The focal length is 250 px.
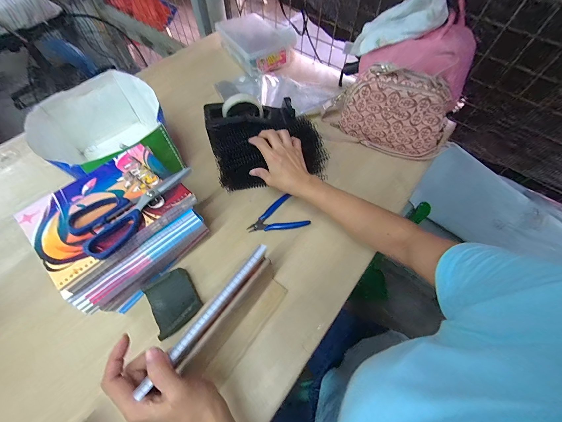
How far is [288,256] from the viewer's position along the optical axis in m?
0.481

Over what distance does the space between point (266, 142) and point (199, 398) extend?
1.261 feet

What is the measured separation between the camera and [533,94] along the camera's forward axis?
1.944ft

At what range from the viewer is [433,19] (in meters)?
0.519

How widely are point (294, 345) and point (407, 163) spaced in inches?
18.98

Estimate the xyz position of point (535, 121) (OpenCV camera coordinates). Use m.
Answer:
(0.638, -0.225, 0.622)

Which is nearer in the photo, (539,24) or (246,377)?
(246,377)

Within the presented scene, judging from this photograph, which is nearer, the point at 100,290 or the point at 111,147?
the point at 100,290

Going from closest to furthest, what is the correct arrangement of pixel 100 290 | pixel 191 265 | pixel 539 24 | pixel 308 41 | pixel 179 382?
pixel 179 382 < pixel 100 290 < pixel 191 265 < pixel 539 24 < pixel 308 41

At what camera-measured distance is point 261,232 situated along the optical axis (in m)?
0.493

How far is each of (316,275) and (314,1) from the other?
792mm

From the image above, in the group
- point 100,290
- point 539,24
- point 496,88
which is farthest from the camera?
point 496,88

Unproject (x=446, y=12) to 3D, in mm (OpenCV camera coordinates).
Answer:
(349, -418, 522)

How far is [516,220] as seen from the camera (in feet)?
2.441

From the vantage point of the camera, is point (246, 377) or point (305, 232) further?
point (305, 232)

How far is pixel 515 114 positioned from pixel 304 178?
61.9 centimetres

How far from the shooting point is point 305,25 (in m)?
0.799

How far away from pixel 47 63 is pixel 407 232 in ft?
9.177

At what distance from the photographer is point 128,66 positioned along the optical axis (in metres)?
1.861

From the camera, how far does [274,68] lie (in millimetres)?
779

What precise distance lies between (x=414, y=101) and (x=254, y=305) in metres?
0.506

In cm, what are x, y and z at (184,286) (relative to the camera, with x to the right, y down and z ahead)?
(-16.2, 12.8, 41.7)

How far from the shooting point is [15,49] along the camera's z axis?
69.80 inches
